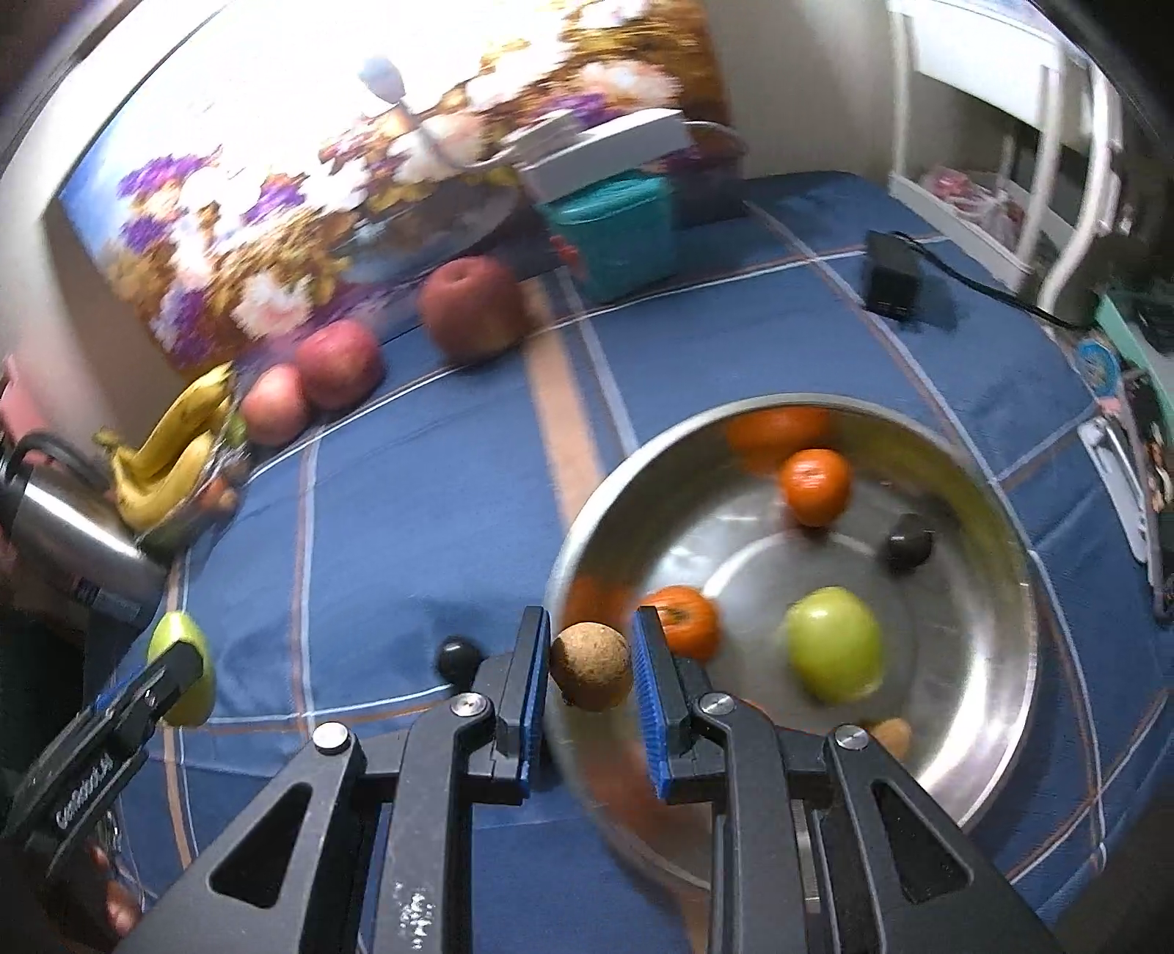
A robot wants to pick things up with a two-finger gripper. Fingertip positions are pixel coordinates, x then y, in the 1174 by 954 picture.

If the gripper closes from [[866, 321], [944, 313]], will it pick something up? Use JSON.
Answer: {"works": false, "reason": "slips"}

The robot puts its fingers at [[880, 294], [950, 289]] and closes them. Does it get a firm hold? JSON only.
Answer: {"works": false, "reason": "finger_hits_object"}

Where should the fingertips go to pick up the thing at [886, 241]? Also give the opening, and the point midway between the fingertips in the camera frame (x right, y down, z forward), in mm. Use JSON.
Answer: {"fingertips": [[847, 274], [922, 296]], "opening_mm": 64, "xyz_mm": [227, -166, 254]}

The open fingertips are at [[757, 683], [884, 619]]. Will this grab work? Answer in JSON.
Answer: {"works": true}

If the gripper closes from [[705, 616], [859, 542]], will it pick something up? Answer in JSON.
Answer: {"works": false, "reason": "misses"}

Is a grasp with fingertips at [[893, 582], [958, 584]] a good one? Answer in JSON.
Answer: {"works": false, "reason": "slips"}

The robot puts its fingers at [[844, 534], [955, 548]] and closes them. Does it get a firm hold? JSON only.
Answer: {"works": false, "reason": "blocked"}

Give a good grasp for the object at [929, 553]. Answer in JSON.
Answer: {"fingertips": [[876, 514], [933, 585]]}

